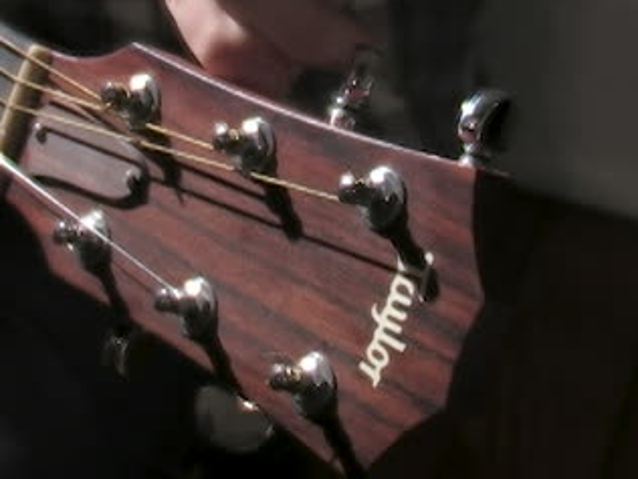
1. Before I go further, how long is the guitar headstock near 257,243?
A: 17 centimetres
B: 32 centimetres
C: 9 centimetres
A
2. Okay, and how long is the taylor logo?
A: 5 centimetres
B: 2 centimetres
A
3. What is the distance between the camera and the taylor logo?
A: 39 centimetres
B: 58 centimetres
B
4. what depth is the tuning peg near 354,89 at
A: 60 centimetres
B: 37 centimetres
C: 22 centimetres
A
